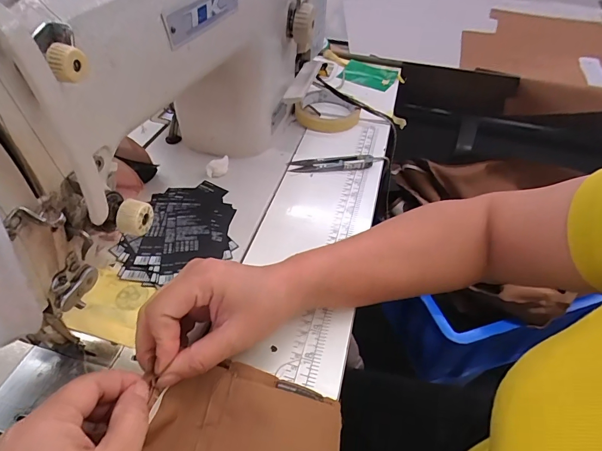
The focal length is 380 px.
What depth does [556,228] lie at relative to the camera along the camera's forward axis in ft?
0.936

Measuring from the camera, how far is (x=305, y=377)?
28.0 cm

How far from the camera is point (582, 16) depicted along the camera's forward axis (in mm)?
811

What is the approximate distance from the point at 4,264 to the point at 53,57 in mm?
92

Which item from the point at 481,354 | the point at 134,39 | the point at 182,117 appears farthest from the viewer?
the point at 481,354

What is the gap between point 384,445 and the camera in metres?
0.416

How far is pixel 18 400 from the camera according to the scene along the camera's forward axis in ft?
0.846

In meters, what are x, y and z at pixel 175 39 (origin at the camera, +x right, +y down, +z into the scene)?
(-0.081, -0.120, 0.245)

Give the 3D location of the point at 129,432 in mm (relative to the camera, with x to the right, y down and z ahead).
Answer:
(-88, 106, 194)

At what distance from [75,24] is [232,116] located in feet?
0.816

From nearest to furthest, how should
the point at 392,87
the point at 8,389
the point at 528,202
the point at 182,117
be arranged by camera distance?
the point at 8,389 → the point at 528,202 → the point at 182,117 → the point at 392,87

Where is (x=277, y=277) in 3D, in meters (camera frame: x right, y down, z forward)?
(-0.017, 0.039, 0.278)

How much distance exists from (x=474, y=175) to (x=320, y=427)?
0.589 metres

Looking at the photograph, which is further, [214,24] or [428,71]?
[428,71]

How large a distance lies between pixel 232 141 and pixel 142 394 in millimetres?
302

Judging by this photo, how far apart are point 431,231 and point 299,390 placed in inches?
6.30

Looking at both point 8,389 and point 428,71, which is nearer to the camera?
point 8,389

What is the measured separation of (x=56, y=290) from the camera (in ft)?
0.720

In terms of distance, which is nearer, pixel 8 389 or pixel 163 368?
pixel 163 368

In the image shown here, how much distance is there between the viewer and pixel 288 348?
29.5cm

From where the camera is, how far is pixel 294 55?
46.4 cm

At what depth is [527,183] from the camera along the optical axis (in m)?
0.704
